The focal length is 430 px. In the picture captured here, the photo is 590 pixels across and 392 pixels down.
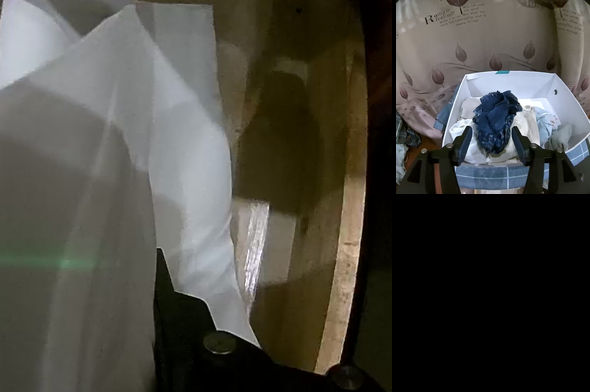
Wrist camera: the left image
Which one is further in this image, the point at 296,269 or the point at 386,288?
the point at 386,288

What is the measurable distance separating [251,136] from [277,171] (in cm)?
2.4

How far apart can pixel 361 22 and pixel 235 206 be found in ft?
0.372

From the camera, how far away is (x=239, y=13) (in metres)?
0.249

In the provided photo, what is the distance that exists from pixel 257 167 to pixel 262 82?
51 mm

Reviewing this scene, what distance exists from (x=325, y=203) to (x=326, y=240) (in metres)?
0.018

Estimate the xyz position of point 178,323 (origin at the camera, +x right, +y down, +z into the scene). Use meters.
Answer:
(-0.003, 0.028, 0.092)

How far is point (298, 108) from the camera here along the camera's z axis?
239 millimetres

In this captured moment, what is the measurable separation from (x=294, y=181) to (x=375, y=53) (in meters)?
0.081

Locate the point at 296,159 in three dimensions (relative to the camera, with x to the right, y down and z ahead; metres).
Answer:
(0.056, -0.019, 0.233)

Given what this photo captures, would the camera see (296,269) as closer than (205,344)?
No

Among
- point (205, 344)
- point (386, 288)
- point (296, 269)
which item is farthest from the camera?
point (386, 288)

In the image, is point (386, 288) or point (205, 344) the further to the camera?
point (386, 288)

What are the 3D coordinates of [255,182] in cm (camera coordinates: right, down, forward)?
(3.2, -0.7, 23.0)

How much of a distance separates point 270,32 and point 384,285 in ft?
0.570

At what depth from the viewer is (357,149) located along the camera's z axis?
0.555 feet

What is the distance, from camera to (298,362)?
17.2cm

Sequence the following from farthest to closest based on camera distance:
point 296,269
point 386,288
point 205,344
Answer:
point 386,288 > point 296,269 > point 205,344

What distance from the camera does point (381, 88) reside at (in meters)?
0.196

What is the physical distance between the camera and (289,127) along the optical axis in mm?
237

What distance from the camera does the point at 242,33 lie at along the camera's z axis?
24.6 centimetres

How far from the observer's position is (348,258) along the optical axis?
16.0 centimetres

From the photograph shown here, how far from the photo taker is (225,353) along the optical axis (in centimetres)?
8.5
